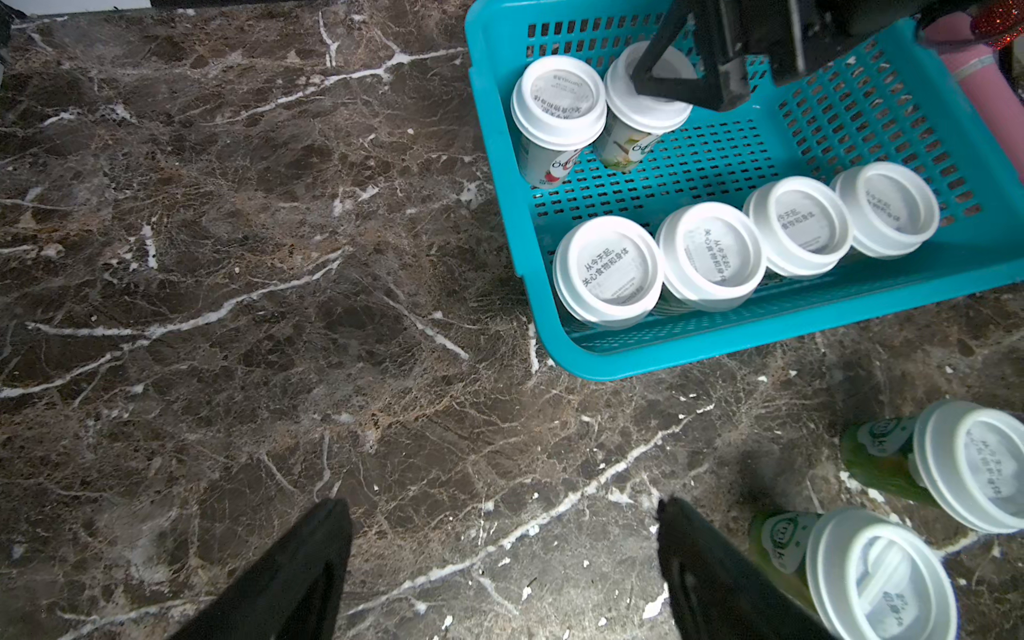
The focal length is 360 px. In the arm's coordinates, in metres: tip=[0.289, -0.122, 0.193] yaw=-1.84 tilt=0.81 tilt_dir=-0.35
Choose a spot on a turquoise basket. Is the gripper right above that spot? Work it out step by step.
Turquoise basket: pixel (777, 332)
Where the gripper would land: (482, 470)
Error right in the picture: about 0.159 m
Error up in the picture: about 0.071 m
Picture right, in the arm's axes = (cos(yaw), sin(yaw)) = (cos(-1.84), sin(-1.84)) = (-0.266, -0.964)
Picture up, in the arm's axes = (-sin(yaw), cos(yaw)) = (0.964, -0.266)
Move = error right * picture right + error up * picture up = 0.159 * (-0.266, -0.964) + 0.071 * (0.964, -0.266) = (0.026, -0.172) m
Target = tip + move = (0.289, -0.122) + (0.026, -0.172) = (0.315, -0.294) m
Distance to move = sqrt(0.026^2 + (-0.172)^2) = 0.174 m
Lined up (within 0.02 m)? 0.174 >= 0.02, so no
